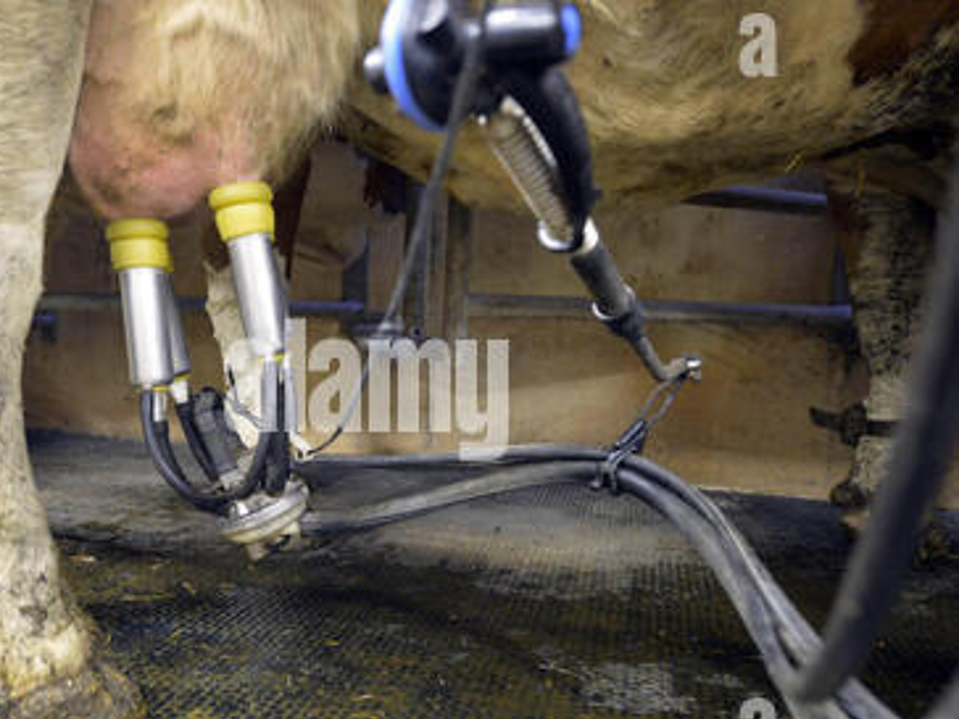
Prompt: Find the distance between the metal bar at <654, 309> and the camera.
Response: The camera is 1.63 m from the metal bar at <654, 309>.

